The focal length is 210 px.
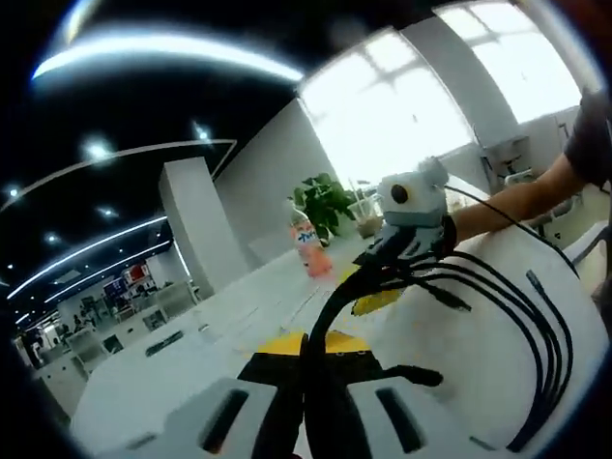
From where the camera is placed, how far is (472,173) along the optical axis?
1.630 m

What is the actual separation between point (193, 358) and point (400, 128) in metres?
2.517

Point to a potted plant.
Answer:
(324,205)

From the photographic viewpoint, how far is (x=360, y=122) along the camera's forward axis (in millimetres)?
2169

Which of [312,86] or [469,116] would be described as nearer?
[469,116]

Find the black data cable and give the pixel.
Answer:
[557,350]

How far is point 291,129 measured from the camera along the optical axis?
268.7cm

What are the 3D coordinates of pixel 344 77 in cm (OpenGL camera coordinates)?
(47.8, 194.9, -204.9)

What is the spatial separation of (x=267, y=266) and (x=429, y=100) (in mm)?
2349

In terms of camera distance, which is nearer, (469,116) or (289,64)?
(469,116)

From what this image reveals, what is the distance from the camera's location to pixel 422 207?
0.194 metres

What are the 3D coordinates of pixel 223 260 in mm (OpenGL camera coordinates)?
(-1153, -429, -2675)

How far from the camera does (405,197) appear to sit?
8.07 inches

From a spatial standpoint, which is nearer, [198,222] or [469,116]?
[469,116]

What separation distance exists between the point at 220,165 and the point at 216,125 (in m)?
1.164

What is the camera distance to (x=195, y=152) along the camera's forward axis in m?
2.914

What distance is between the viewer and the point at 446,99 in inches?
59.02

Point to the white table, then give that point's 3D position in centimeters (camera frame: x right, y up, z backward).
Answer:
(168,374), at (-26.3, -27.2, -24.4)

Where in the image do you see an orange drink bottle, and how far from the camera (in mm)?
(309, 250), 480 mm

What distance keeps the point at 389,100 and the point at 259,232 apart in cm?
292.0

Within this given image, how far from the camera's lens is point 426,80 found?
5.027 ft
